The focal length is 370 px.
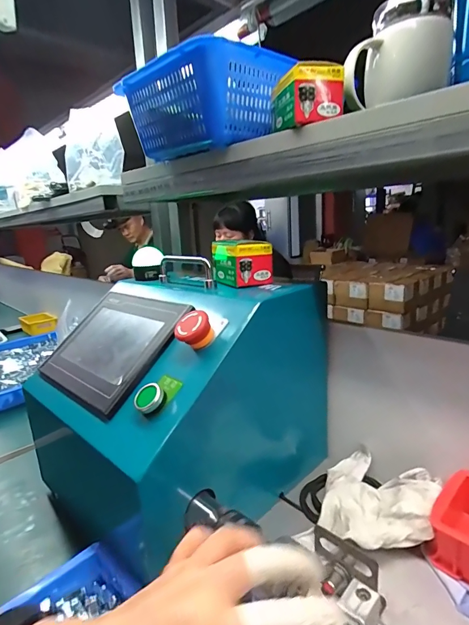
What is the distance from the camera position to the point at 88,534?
0.43 m

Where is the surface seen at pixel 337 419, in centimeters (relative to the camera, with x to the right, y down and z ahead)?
(14.3, 14.9, 51.1)

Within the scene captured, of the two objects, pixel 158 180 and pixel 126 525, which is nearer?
pixel 126 525

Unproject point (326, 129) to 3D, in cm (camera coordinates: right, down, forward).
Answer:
(8.6, -17.2, 34.6)

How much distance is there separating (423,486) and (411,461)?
0.217 ft

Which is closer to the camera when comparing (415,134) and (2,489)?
(415,134)

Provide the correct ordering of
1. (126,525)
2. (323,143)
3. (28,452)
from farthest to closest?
(28,452), (126,525), (323,143)

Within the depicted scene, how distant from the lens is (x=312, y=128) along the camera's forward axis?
14.07 inches

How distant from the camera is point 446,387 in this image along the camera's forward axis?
411 millimetres

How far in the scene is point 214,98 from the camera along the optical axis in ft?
1.35

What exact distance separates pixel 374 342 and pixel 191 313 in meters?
0.23

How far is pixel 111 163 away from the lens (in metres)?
0.89

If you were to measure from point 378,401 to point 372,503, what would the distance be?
4.75 inches

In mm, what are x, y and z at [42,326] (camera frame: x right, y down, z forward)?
(-717, 52, 1375)

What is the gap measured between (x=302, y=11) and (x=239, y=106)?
0.64 meters

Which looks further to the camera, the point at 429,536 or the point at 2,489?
the point at 2,489

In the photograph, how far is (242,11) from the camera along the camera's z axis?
814 mm

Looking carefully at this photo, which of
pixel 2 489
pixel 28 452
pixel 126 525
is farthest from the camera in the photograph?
pixel 28 452

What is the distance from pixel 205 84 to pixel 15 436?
2.252ft

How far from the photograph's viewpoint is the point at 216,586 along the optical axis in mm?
210

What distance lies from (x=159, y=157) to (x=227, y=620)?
508mm

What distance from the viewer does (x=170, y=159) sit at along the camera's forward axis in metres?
0.51

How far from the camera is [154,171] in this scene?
0.55m
